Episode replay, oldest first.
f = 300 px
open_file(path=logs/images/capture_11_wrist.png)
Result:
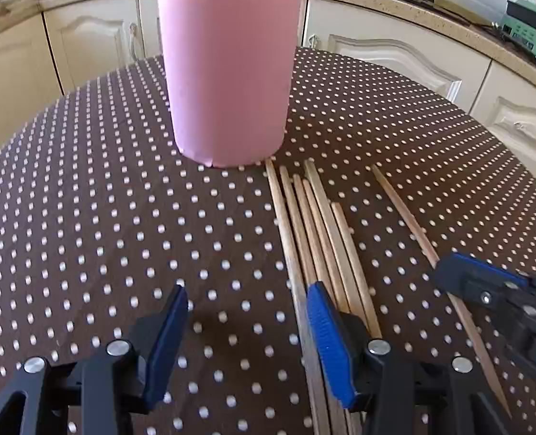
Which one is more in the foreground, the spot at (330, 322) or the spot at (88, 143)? The spot at (330, 322).
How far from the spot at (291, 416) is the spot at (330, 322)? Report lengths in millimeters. ~47 millimetres.
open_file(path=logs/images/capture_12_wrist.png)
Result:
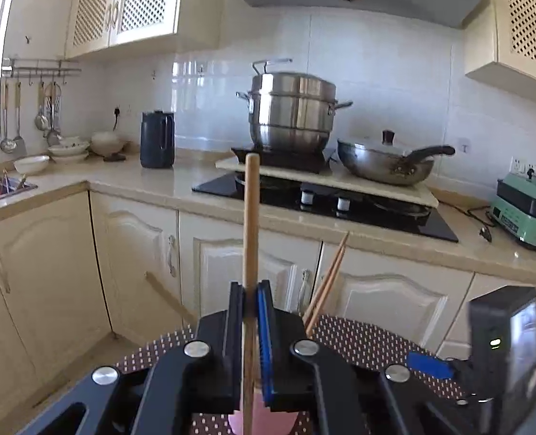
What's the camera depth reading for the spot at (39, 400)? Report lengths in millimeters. ~709 millimetres.
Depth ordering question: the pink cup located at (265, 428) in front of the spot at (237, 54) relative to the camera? Yes.
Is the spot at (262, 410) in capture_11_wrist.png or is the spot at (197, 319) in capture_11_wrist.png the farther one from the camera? The spot at (197, 319) in capture_11_wrist.png.
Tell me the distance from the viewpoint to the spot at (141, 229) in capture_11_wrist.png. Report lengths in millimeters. ~150 millimetres.
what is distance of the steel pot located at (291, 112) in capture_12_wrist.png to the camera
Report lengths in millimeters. ~819 millimetres.
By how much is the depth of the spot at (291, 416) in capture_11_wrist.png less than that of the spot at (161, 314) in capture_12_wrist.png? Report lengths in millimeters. 881 millimetres.
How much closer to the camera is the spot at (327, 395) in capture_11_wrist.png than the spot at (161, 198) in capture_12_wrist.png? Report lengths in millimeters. 696 millimetres.
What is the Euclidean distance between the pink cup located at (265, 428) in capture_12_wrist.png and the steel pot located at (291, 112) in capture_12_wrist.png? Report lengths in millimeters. ~777 millimetres.
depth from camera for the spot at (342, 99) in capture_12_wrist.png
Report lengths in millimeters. ~1102 millimetres.
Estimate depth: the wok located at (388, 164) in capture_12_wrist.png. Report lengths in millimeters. ~739 millimetres.
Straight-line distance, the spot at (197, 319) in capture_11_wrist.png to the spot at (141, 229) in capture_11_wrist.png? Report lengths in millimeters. ~60 millimetres.
